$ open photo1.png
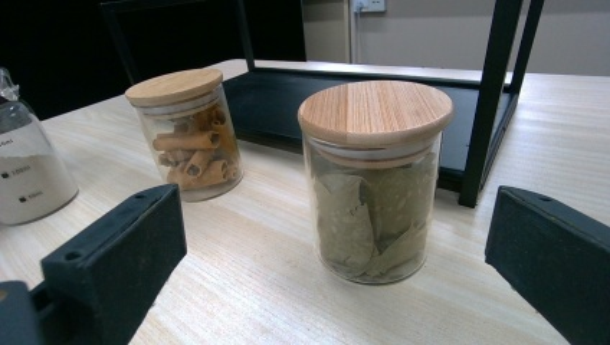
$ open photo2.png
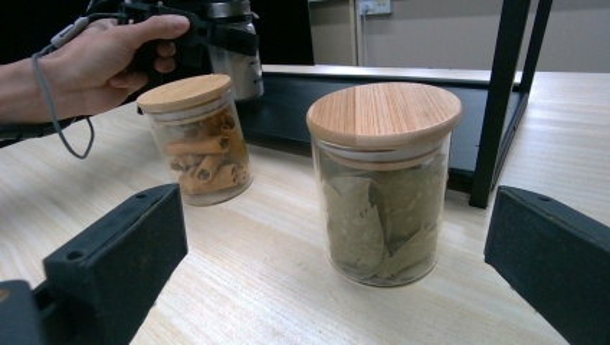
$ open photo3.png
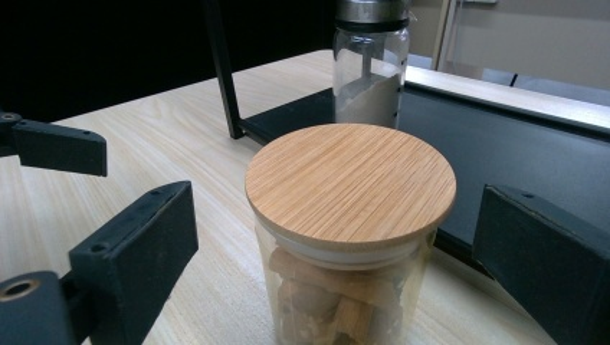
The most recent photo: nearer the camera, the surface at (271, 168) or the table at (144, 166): the surface at (271, 168)
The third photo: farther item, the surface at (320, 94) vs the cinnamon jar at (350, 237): the surface at (320, 94)
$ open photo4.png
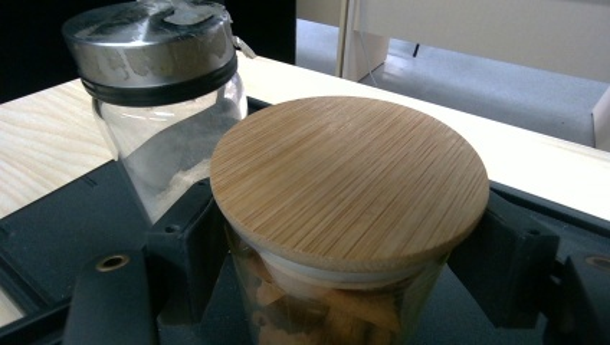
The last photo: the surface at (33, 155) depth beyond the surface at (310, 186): 17 cm
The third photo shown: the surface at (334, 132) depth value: 12 cm
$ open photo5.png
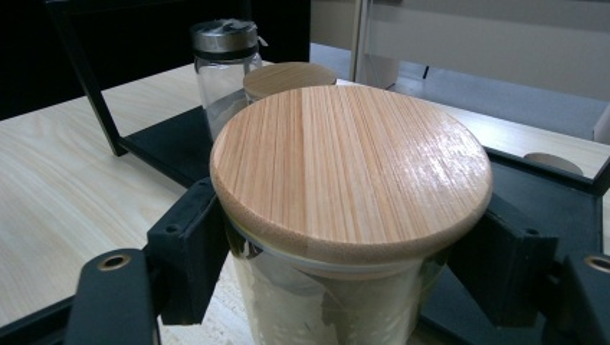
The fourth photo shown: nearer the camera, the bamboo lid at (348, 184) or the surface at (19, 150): the bamboo lid at (348, 184)
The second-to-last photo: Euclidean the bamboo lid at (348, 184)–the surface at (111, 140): 10 cm
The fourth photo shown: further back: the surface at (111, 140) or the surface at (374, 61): the surface at (374, 61)
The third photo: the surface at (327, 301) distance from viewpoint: 9 cm
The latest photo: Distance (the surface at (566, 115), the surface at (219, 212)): 229 cm
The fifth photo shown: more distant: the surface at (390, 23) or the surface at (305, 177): the surface at (390, 23)
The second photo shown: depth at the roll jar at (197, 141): 22 cm
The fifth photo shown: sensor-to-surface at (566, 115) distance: 177 cm
